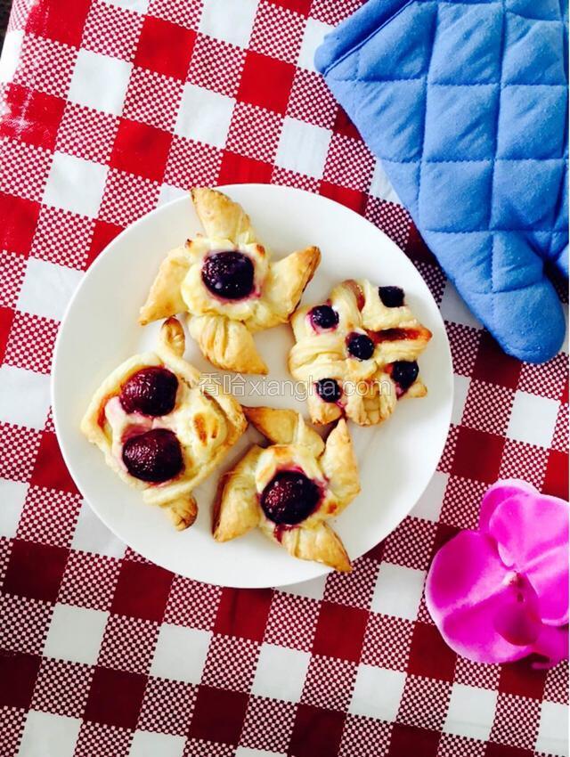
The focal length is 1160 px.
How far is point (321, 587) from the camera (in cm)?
61.8
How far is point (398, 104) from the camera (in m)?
0.59
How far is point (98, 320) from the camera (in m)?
0.57
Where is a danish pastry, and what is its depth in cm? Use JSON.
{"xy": [163, 425], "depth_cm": 56.3}
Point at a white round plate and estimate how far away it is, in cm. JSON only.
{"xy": [123, 337], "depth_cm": 57.8}
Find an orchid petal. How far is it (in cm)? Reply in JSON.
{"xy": [481, 601], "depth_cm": 61.7}
